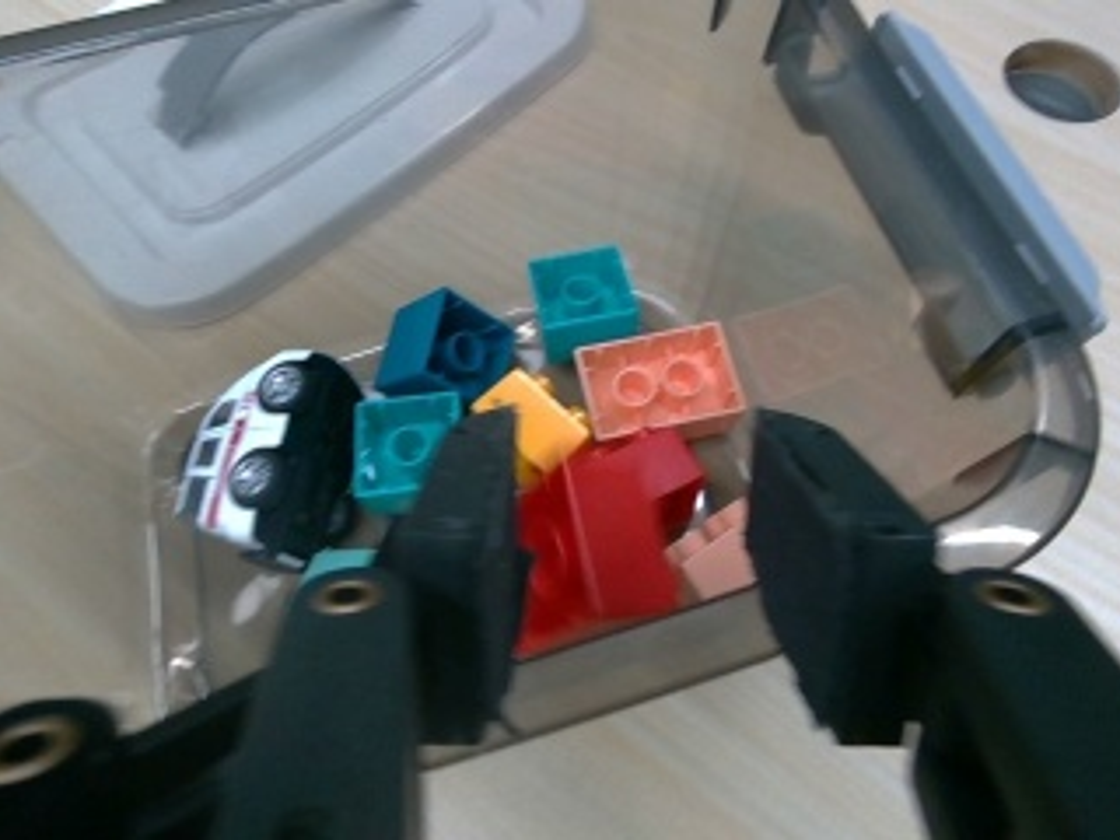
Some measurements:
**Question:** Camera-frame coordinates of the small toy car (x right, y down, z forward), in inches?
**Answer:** [-3.3, 0.4, 8.3]

